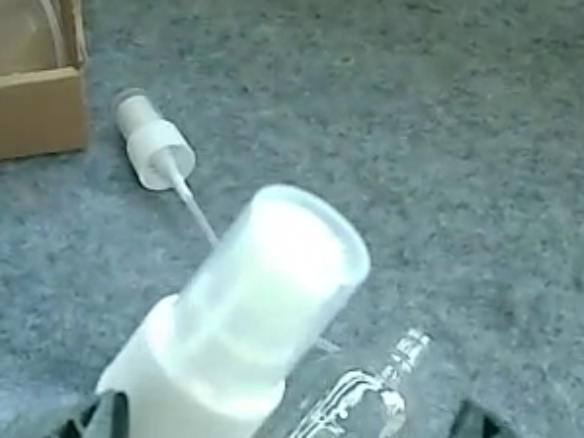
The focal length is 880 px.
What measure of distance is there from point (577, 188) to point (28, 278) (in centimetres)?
21.3

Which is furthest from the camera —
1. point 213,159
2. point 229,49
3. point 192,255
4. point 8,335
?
point 229,49

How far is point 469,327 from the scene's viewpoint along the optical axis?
0.312 meters

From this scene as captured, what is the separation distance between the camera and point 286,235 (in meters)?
0.105

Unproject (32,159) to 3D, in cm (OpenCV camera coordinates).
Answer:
(-10.4, -2.4, 34.4)

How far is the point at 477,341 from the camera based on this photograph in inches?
12.16

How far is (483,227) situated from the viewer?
34.1 cm

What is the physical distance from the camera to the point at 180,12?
40.9 centimetres

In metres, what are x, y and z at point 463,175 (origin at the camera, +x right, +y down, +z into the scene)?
(0.067, -0.017, 0.358)

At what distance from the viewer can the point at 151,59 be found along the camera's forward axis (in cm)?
38.7

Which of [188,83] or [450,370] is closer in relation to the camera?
[450,370]

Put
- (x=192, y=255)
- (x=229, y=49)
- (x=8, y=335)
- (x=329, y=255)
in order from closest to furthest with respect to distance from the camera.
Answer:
1. (x=329, y=255)
2. (x=8, y=335)
3. (x=192, y=255)
4. (x=229, y=49)

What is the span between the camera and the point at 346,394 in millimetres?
291

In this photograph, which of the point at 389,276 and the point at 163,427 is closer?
the point at 163,427

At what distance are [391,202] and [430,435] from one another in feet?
0.318

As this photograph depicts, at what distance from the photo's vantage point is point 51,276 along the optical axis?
1.016ft

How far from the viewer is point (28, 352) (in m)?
0.289

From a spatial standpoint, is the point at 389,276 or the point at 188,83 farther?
the point at 188,83

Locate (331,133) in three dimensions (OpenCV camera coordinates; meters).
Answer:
(0.016, -0.035, 0.367)

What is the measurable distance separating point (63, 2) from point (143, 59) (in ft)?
0.139

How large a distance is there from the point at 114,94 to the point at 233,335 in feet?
0.911

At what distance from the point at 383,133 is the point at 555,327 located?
105mm

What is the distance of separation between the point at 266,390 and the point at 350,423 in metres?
0.175
